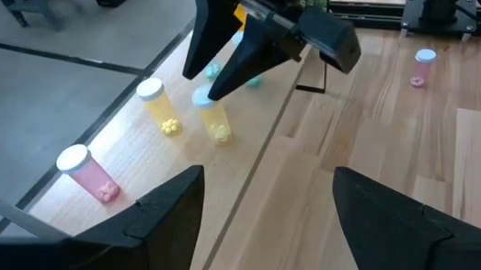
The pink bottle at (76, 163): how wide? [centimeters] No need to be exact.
2 centimeters

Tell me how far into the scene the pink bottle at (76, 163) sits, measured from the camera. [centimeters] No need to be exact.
24 centimeters

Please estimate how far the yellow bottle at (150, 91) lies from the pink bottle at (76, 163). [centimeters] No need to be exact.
9 centimeters

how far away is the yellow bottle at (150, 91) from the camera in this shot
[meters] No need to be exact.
0.29 meters

